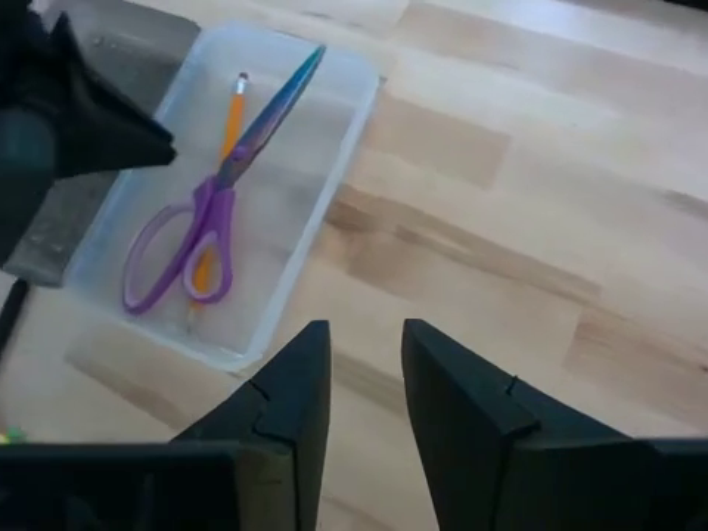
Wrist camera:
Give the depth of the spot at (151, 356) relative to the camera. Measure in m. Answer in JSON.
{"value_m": 0.306}
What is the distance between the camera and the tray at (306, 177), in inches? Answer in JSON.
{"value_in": 13.1}
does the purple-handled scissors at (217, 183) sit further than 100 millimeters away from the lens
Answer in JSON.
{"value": true}
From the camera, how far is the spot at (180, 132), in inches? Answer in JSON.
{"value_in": 14.0}
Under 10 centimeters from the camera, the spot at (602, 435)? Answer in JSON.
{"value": true}
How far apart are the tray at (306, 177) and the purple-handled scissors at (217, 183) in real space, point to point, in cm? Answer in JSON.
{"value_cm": 6.1}
